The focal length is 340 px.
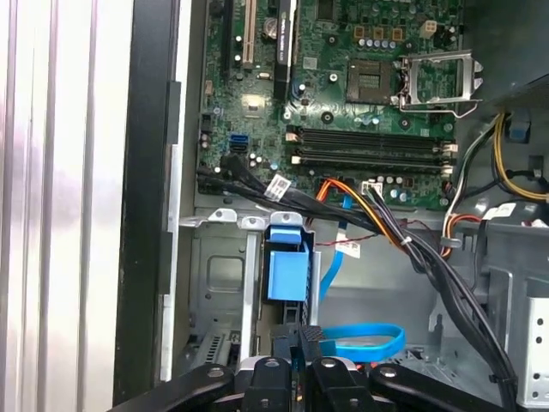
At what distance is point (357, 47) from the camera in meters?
0.325

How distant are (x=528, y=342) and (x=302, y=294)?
0.415 feet

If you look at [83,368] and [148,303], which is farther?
[83,368]

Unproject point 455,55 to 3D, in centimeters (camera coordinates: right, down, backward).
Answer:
(16.8, -14.2, -31.0)

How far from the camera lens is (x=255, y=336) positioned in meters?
0.191

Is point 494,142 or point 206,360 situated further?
point 494,142

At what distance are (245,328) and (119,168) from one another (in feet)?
0.762

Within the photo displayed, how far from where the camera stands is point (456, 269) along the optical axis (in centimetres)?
29.2

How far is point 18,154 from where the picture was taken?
33.9 cm

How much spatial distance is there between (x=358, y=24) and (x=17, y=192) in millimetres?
376

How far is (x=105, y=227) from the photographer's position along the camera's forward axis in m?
0.341

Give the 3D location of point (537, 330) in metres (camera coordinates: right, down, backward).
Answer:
(0.144, 0.065, -0.183)

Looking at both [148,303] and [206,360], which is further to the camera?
[206,360]

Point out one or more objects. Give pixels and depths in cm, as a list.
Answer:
- blue carrier bracket [287,266]: 18.5 cm

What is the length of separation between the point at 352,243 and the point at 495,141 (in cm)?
16.5

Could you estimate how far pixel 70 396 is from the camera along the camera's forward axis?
341 mm

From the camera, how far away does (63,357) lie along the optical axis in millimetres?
340

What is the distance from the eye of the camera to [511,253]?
0.244 metres
